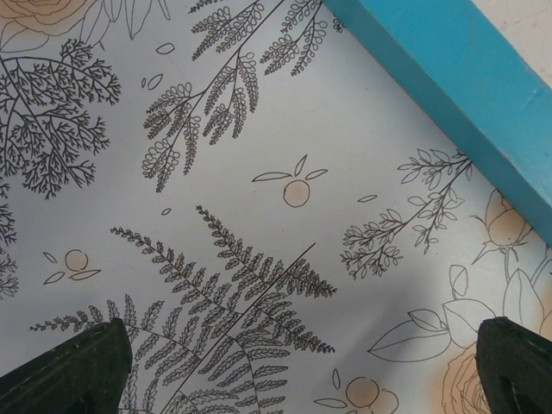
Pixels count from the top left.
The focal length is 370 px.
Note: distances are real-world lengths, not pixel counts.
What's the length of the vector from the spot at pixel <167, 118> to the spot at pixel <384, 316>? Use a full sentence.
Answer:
The spot at pixel <384, 316> lies at a distance from the spot at pixel <167, 118> of about 9.1 cm.
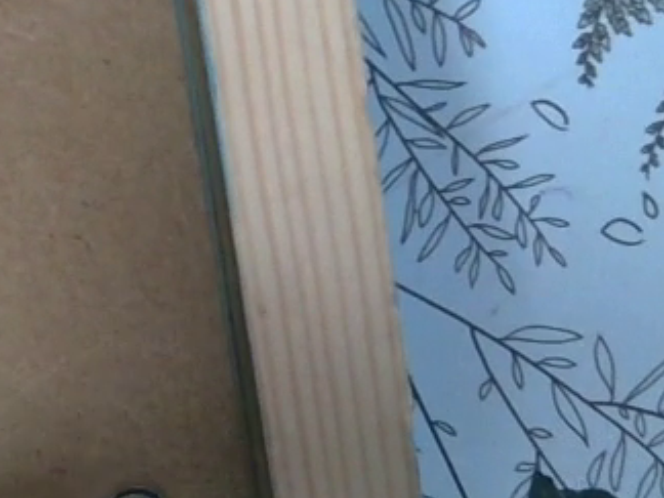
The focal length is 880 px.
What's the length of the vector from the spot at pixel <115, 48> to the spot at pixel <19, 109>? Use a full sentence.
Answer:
The spot at pixel <19, 109> lies at a distance from the spot at pixel <115, 48> of about 1.3 cm.
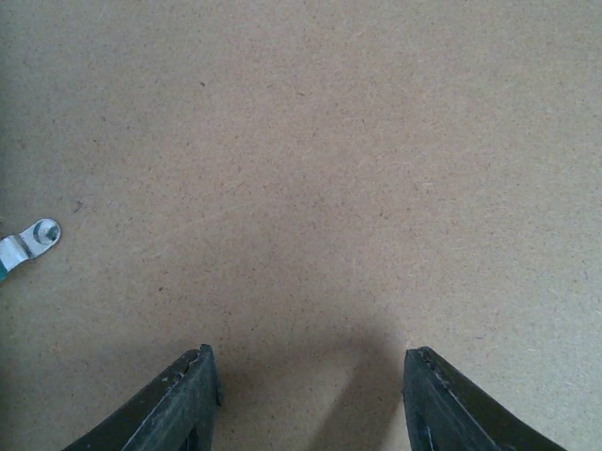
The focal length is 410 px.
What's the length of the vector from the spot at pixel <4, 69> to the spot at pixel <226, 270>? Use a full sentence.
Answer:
The spot at pixel <226, 270> lies at a distance from the spot at pixel <4, 69> of about 8.9 cm.
